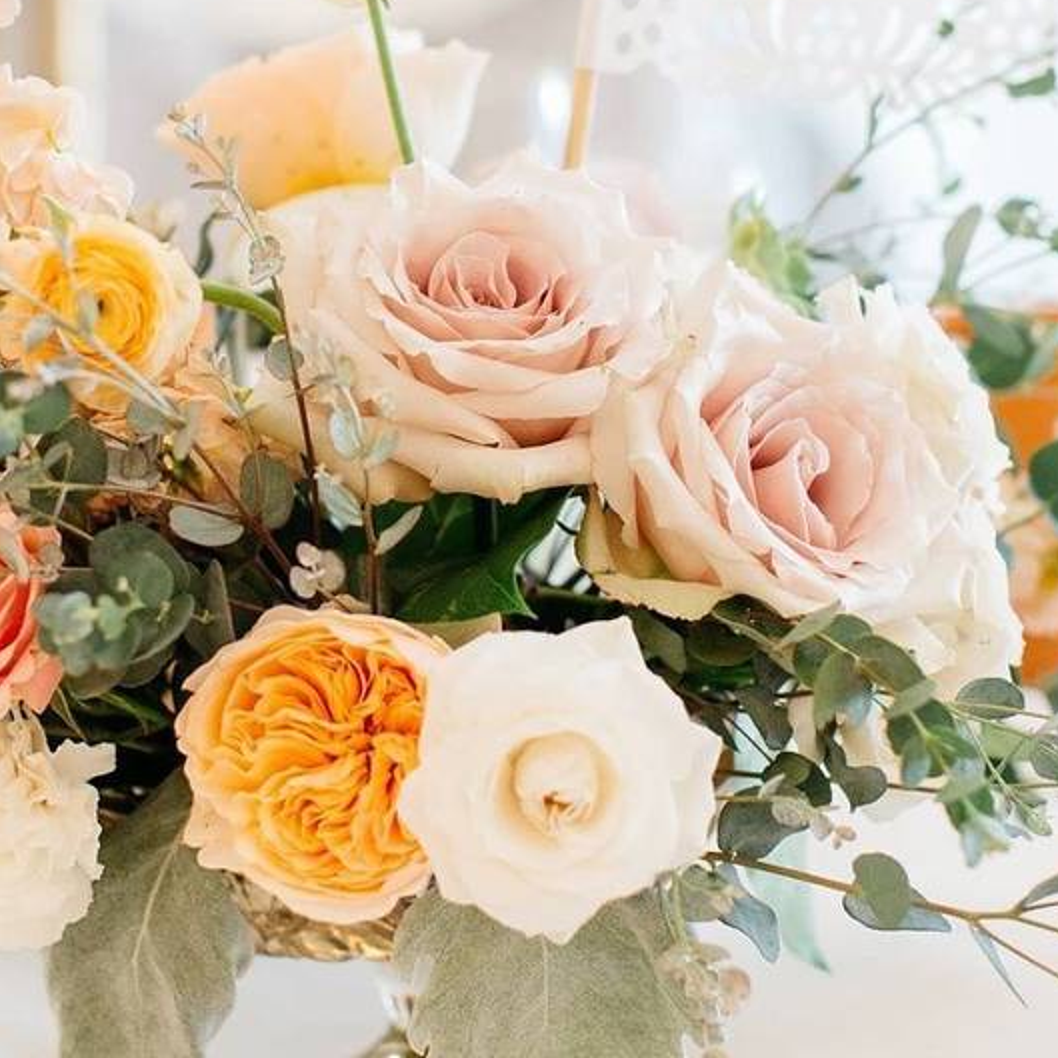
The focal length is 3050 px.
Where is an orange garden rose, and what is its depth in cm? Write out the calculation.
Pixel: (311, 759)
Edge pixels: (311, 611), (315, 919)
Apparent size = √((315 - 311)² + (919 - 611)²) = 308 px
Real size ≈ 7.6 cm
Depth = focal length · real size / apparent size = 3050 · 7.6 / 308 = 75.3 cm
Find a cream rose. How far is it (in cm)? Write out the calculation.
Pixel: (809, 475)
Edge pixels: (609, 407), (989, 535)
Apparent size = √((989 - 609)² + (535 - 407)²) = 401 px
Real size ≈ 10.2 cm
Depth = focal length · real size / apparent size = 3050 · 10.2 / 401 = 77.6 cm
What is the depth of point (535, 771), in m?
0.707
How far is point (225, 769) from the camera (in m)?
0.750
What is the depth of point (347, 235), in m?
0.779
